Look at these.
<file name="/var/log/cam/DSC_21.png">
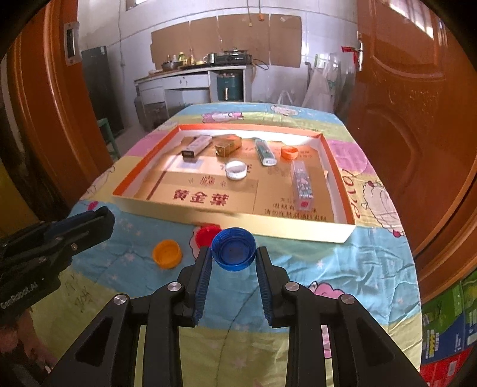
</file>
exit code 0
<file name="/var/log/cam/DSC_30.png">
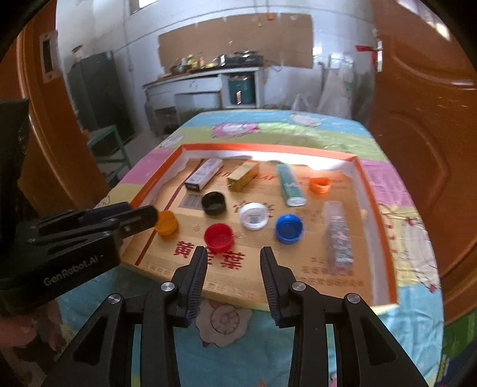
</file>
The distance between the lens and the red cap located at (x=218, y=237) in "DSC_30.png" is 192 mm.
